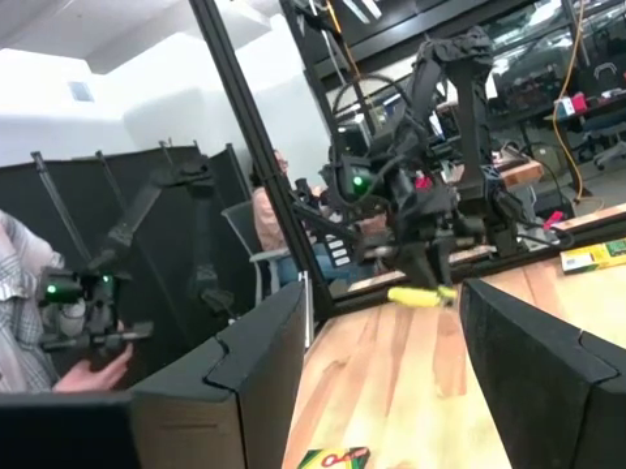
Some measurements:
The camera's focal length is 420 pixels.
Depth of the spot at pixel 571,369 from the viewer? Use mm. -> About 63 mm
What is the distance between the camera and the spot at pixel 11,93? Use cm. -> About 325.0 cm
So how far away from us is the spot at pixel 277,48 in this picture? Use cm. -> About 332.5 cm
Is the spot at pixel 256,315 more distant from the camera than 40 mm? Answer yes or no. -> Yes
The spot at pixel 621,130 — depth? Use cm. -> About 348.0 cm
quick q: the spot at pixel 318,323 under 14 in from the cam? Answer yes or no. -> No
